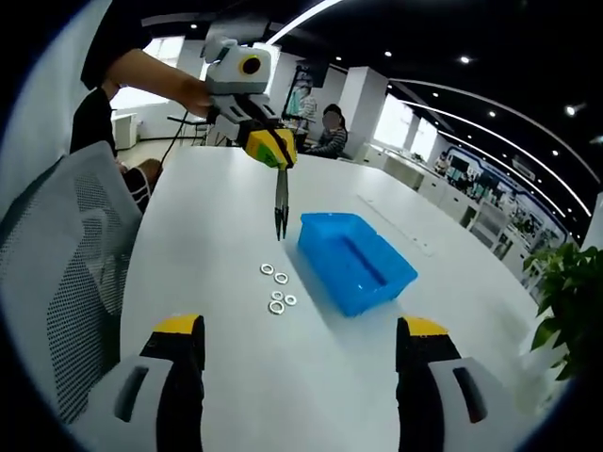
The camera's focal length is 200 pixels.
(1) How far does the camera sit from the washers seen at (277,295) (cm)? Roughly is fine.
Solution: 23cm
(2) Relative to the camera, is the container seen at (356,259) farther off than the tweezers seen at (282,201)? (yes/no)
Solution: yes
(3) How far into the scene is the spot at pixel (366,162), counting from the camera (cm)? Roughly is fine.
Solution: 340cm
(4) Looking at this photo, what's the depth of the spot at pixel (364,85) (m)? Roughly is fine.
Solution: 3.27m
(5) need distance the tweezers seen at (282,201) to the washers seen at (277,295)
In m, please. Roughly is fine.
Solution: 0.11m
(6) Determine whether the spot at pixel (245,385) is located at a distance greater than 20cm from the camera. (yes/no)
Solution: no
